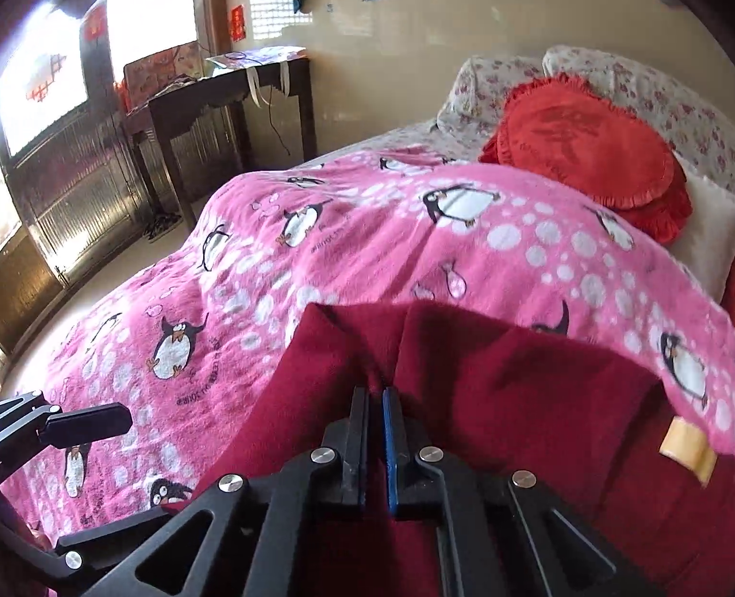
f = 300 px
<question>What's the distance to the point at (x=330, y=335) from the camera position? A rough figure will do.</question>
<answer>From where the picture was taken, the point at (x=330, y=335) is about 13 cm away.</answer>
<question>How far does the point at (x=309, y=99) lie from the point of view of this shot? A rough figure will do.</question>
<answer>The distance between the camera and the point at (x=309, y=99) comes out to 132 cm.</answer>
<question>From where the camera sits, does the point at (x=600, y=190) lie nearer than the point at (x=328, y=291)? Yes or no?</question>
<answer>No.</answer>
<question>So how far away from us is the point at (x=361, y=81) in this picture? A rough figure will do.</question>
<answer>The distance between the camera and the point at (x=361, y=81) comes out to 109 cm.</answer>
